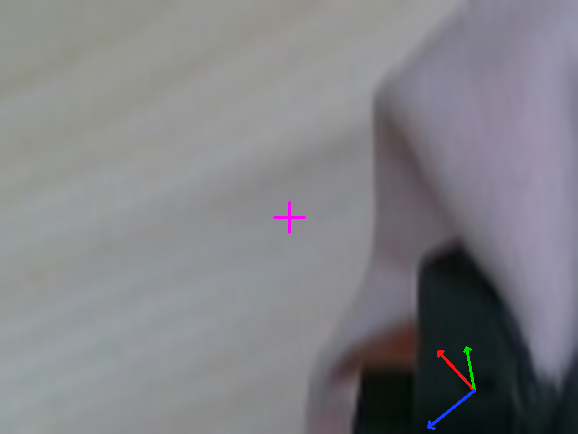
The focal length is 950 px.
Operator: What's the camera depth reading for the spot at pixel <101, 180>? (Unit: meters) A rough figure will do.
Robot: 0.18m
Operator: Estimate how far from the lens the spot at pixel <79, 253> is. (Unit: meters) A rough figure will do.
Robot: 0.17m
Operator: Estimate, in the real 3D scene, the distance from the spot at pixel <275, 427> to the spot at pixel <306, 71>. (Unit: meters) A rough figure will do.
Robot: 0.07m
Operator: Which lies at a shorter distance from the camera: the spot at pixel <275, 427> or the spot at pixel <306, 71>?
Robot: the spot at pixel <275, 427>
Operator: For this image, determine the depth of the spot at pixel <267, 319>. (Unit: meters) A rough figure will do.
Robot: 0.16m
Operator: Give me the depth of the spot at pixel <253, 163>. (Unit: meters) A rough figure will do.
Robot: 0.17m
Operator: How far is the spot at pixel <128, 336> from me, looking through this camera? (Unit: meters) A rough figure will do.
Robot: 0.16m
